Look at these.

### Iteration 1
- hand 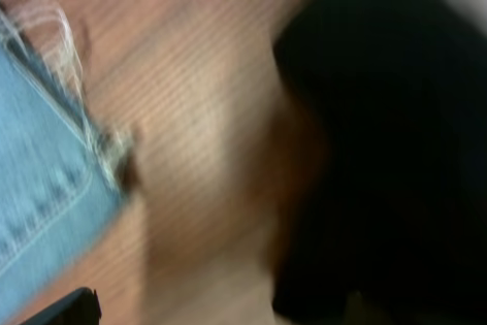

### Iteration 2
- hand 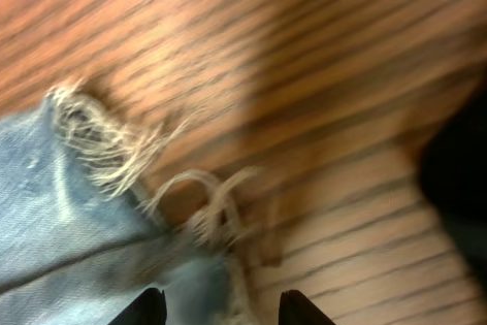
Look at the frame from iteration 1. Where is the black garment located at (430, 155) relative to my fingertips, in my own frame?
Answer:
74mm to the right, 32mm up and 40mm forward
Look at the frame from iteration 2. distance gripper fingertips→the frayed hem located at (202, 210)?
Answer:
28mm
